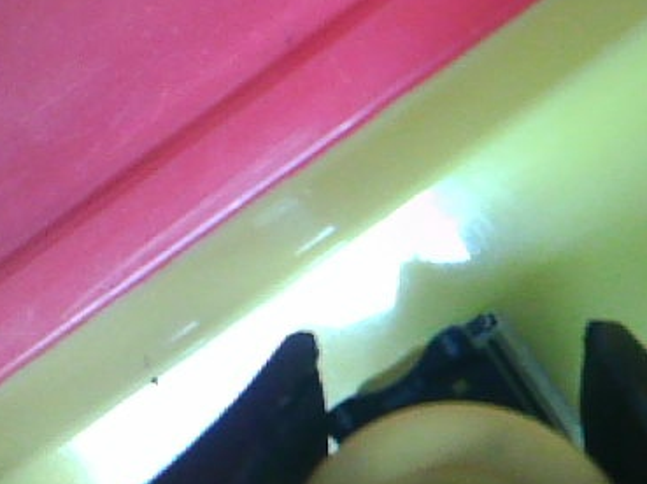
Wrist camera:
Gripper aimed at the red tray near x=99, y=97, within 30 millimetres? nope
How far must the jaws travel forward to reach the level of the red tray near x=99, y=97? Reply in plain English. The fingertips would draw level with the red tray near x=99, y=97 after a forward move of 0.066 metres.
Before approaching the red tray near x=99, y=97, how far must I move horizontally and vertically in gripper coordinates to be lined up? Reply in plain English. The sideways and vertical offset from the gripper's axis to the red tray near x=99, y=97 is 0.072 metres left and 0.022 metres up.
